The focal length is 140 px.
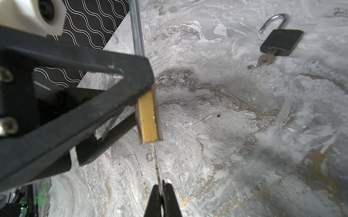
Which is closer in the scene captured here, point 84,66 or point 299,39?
point 84,66

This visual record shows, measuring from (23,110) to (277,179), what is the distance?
7.37 inches

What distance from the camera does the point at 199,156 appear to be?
179mm

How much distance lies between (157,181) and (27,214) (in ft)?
1.136

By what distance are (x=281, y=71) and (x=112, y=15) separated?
66.6 centimetres

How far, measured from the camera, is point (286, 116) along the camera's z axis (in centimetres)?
15.6

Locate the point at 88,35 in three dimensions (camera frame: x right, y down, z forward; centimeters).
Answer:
(-34.6, -27.6, 55.5)

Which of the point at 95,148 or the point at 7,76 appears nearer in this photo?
the point at 7,76

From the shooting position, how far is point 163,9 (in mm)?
416

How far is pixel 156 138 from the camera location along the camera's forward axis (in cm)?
7.2

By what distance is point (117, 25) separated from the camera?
62.6cm

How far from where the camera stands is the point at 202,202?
0.510ft

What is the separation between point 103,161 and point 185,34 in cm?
29.2

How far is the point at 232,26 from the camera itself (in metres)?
0.249

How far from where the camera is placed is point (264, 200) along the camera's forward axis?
0.135m

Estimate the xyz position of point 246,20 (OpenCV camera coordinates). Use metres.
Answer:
(0.114, -0.130, 0.240)

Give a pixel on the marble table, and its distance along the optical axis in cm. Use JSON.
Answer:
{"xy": [252, 142], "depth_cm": 16.0}

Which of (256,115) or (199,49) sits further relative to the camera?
(199,49)
